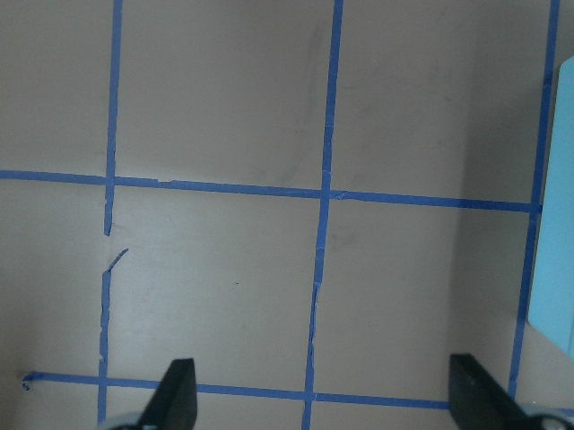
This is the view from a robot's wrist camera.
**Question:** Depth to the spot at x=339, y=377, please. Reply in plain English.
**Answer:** The range from the camera to the spot at x=339, y=377 is 49.1 centimeters.

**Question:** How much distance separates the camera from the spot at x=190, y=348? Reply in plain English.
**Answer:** Measured from the camera, the spot at x=190, y=348 is 49.1 centimeters away.

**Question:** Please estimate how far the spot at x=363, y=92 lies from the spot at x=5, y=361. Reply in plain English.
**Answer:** The Euclidean distance from the spot at x=363, y=92 to the spot at x=5, y=361 measures 52.6 centimeters.

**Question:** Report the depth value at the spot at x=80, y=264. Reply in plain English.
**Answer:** The spot at x=80, y=264 sits 48.5 centimeters from the camera.

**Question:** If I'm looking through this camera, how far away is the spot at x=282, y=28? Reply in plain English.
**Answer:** The camera sees the spot at x=282, y=28 at a depth of 45.8 centimeters.

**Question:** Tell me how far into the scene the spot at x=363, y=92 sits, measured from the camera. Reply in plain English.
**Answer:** Looking through the camera, the spot at x=363, y=92 is about 46.2 centimeters away.

